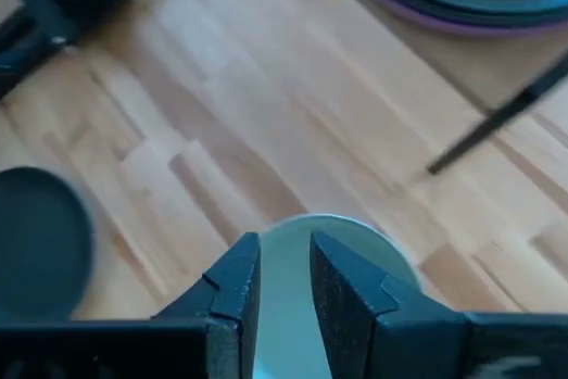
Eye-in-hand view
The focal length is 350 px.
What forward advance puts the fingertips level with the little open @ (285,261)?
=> approximately 21.1 cm
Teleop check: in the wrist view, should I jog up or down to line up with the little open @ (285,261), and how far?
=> 13.9 cm down
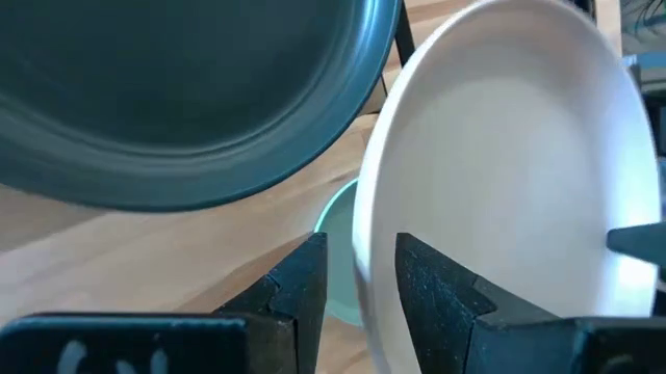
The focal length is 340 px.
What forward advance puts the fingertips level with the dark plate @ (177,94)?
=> approximately 4.4 cm
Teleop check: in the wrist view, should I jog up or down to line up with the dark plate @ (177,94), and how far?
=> 4.6 cm up
